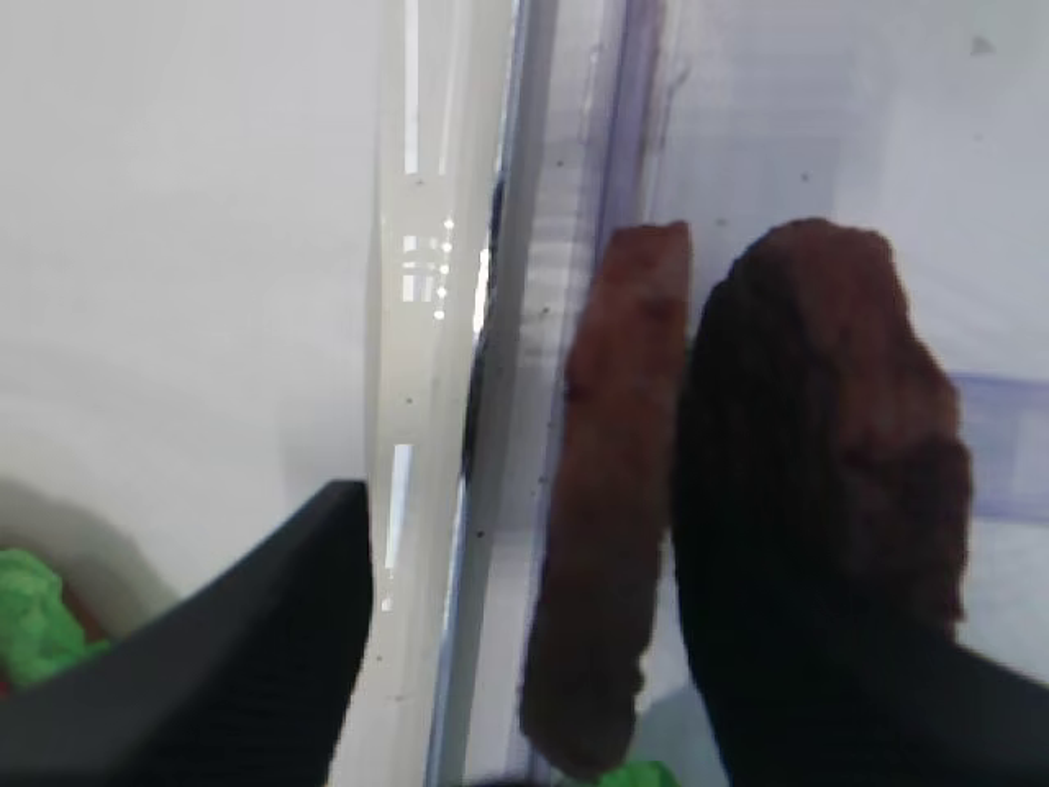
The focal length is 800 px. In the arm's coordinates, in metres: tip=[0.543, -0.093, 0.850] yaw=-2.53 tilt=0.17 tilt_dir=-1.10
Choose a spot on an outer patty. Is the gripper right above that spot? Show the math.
Outer patty: pixel (820, 445)
Spot straight below the gripper: (526, 532)
Offset right in the image ~ 0.035 m
Offset up in the image ~ 0.021 m
Image right, in the arm's axes = (cos(yaw), sin(yaw)) = (cos(-2.53), sin(-2.53)) = (-0.819, -0.574)
Image up, in the arm's axes = (-sin(yaw), cos(yaw)) = (0.574, -0.819)
Move = offset right * image right + offset up * image up = 0.035 * (-0.819, -0.574) + 0.021 * (0.574, -0.819) = (-0.017, -0.037) m
Goal = tip + move = (0.543, -0.093) + (-0.017, -0.037) = (0.526, -0.130) m
Length of the move = sqrt((-0.017)**2 + (-0.037)**2) = 0.041 m
Lined up (within 0.02 m)? 0.041 >= 0.02, so no
